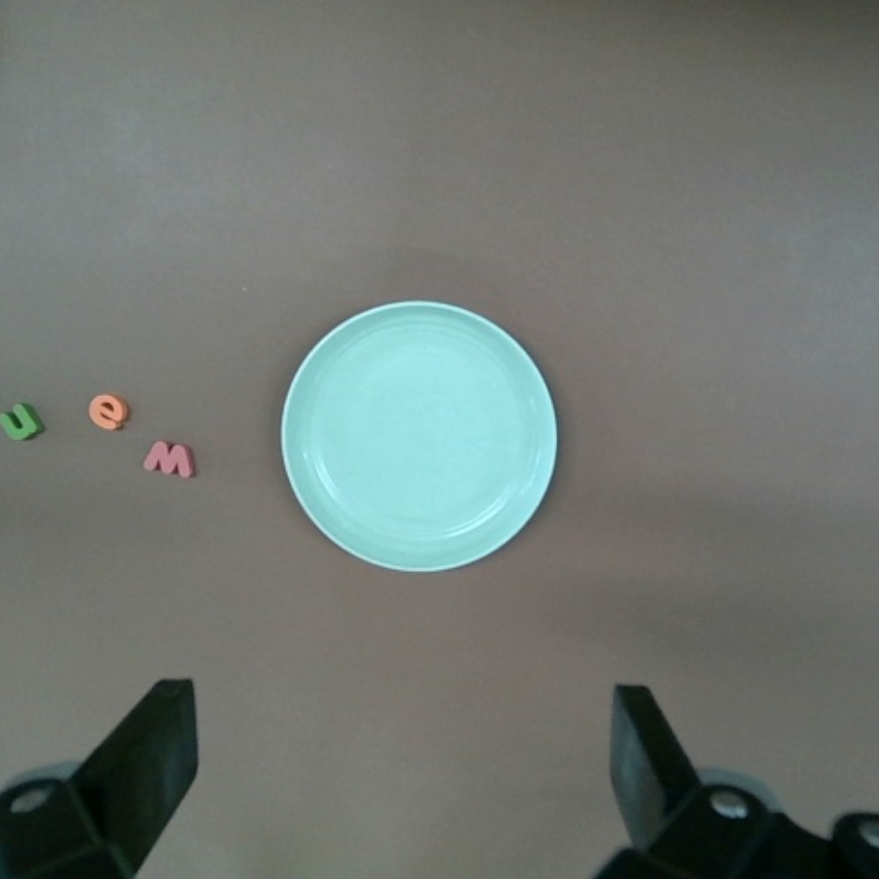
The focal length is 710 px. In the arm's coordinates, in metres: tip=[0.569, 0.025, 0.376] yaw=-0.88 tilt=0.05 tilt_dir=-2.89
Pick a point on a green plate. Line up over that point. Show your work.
Green plate: at (418, 436)
Going straight down, the gripper lands at: (447, 442)
Error right in the image ~ -0.022 m
Error up in the image ~ 0.005 m
Image right, in the arm's axes = (cos(yaw), sin(yaw)) = (cos(-0.88), sin(-0.88)) = (0.637, -0.771)
Image up, in the arm's axes = (-sin(yaw), cos(yaw)) = (0.771, 0.637)
Move = error right * image right + error up * image up = -0.022 * (0.637, -0.771) + 0.005 * (0.771, 0.637) = (-0.010, 0.020) m
Goal = tip + move = (0.569, 0.025) + (-0.010, 0.020) = (0.559, 0.045) m
Length of the move = sqrt((-0.010)**2 + 0.020**2) = 0.022 m
Lined up already (within 0.02 m)? 0.022 >= 0.02, so no
